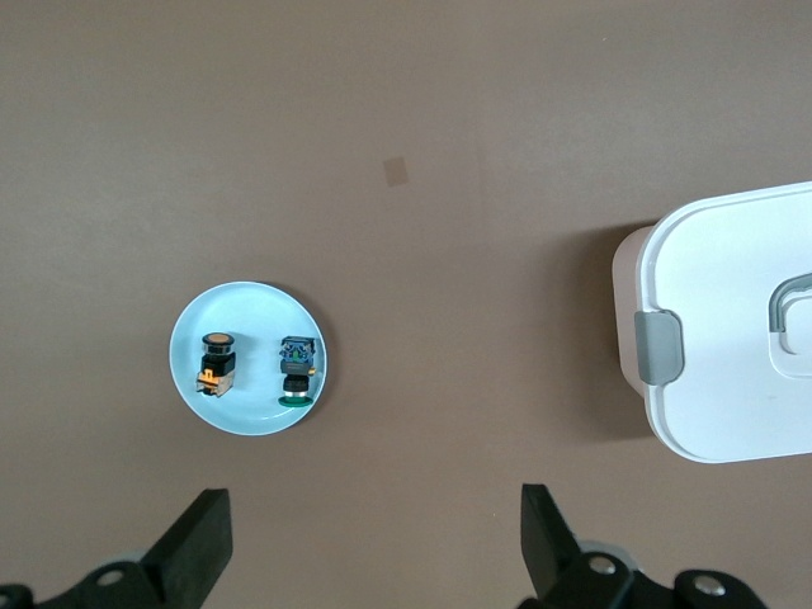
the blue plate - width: 18 centimeters
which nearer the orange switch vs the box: the box
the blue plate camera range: 58 centimeters
